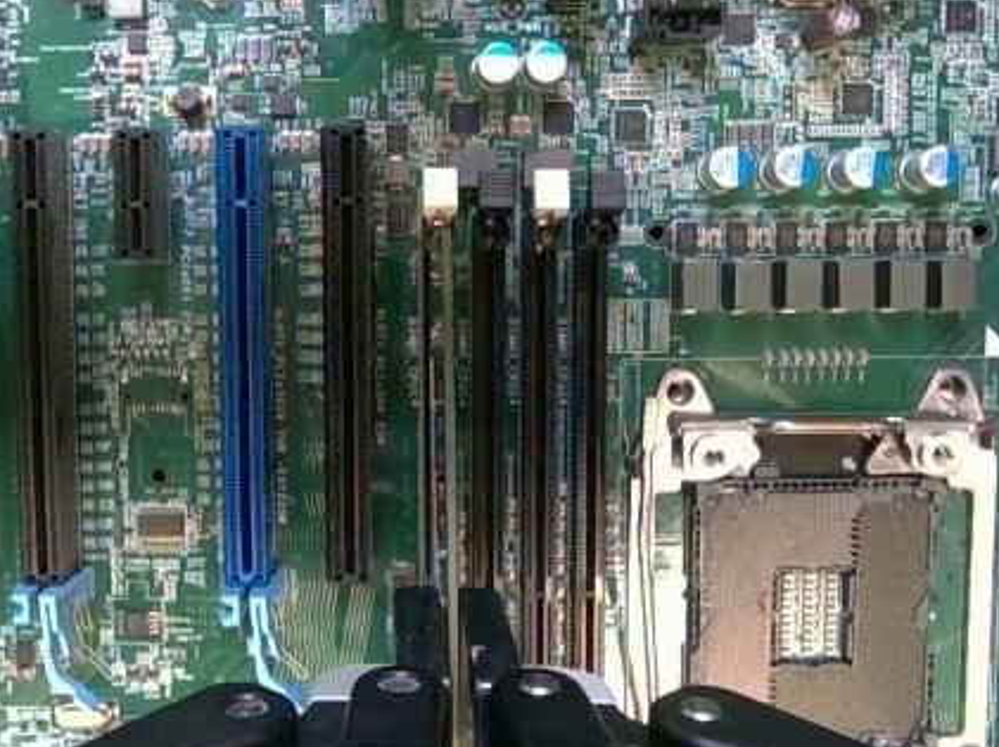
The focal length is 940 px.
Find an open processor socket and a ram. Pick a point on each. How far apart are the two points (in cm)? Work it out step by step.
Open processor socket: at (819, 579), depth ≈ 19.3 cm
Ram: at (440, 413), depth ≈ 19.1 cm
Difference across the image ≈ 8.6 cm
Depth difference = 19.3 − 19.1 = 0.2 cm
Straight-line distance = √(difference across the image² + depth difference²) = √(8.6² + 0.2²) = 8.6 cm
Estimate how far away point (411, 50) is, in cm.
18.9
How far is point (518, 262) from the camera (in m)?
0.19
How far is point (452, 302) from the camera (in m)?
0.19
